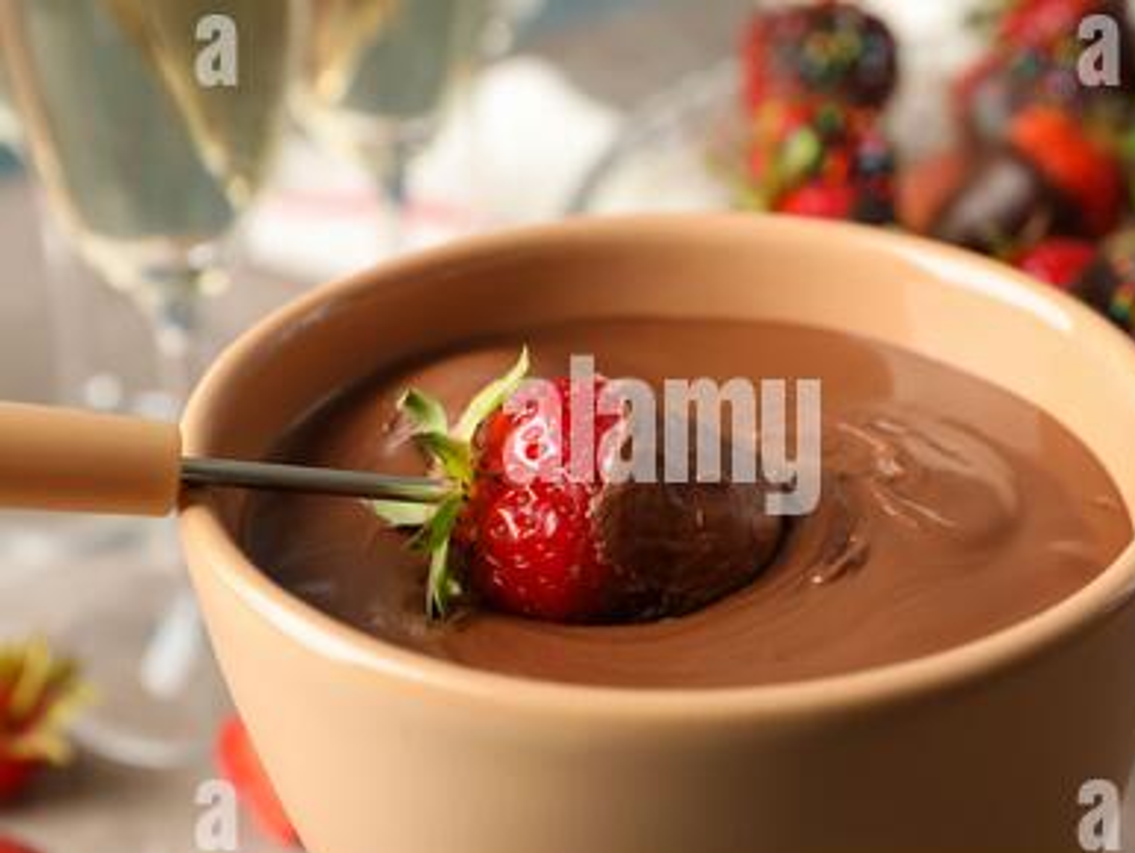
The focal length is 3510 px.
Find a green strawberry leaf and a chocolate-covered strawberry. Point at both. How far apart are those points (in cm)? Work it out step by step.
Green strawberry leaf: pixel (451, 469), depth ≈ 44.1 cm
Chocolate-covered strawberry: pixel (571, 513), depth ≈ 43.5 cm
Offset in the image plane ≈ 1.6 cm
Depth offset = 44.1 - 43.5 = 0.6 cm
Distance = √(offset in the image plane² + depth offset²) = √(1.6² + 0.6²) = 1.7 cm
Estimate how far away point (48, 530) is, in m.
0.683
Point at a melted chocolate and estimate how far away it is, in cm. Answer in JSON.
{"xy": [830, 583], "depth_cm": 43.5}
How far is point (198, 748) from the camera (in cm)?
60.0
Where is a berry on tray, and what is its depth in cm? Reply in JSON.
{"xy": [1036, 186], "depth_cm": 69.7}
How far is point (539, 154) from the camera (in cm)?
75.9
